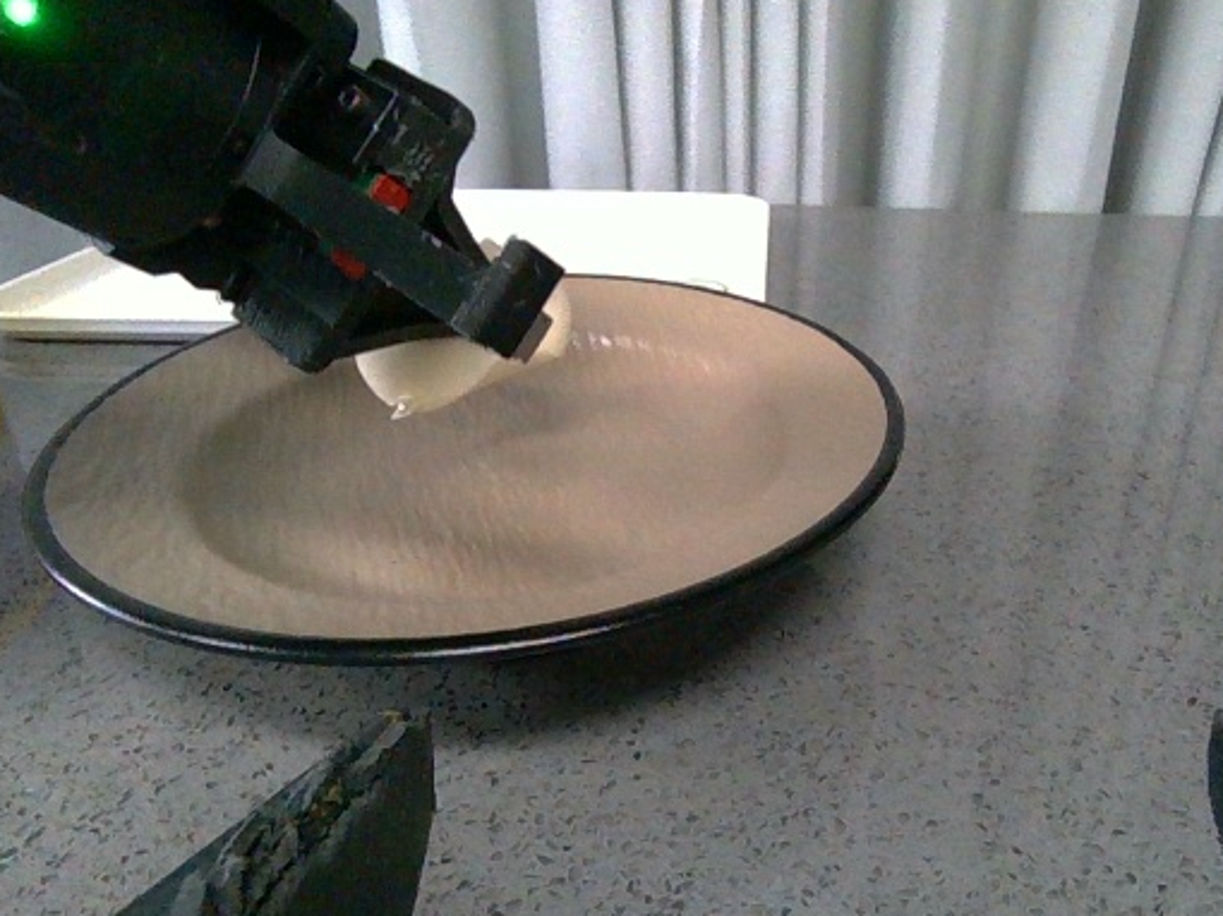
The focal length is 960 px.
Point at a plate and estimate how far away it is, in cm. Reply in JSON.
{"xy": [233, 499], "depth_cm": 25.9}
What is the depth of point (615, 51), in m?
0.665
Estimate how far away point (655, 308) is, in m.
0.340
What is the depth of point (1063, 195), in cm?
67.6
